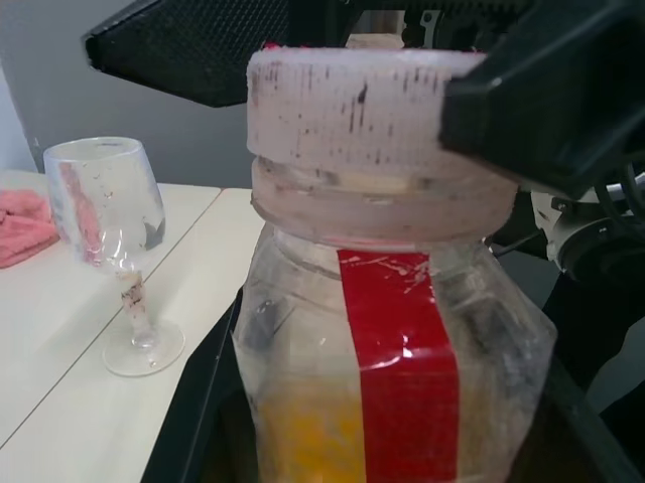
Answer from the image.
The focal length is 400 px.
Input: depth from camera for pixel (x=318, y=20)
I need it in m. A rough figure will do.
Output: The distance between the lens and pixel (x=318, y=20) is 0.09 meters.
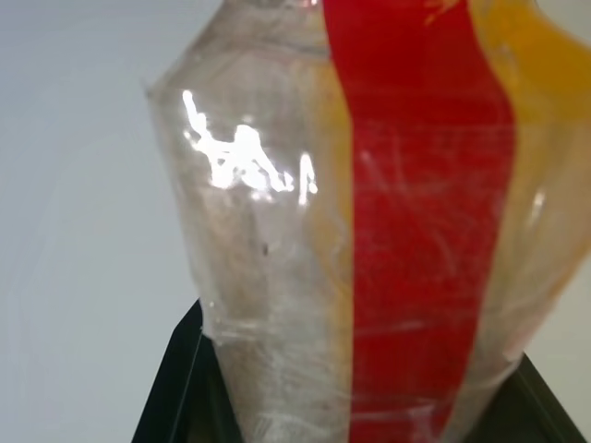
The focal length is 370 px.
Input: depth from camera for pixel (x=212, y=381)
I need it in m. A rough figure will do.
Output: The distance between the lens and pixel (x=212, y=381) is 0.07 meters.
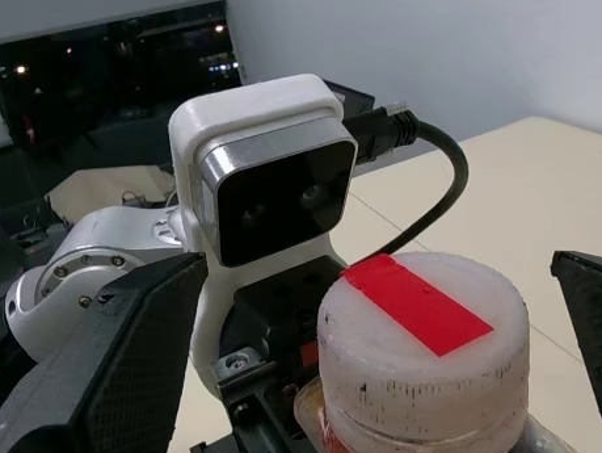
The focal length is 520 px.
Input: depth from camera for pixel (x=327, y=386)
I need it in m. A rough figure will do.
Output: The distance between the lens and pixel (x=327, y=386) is 0.09 meters.
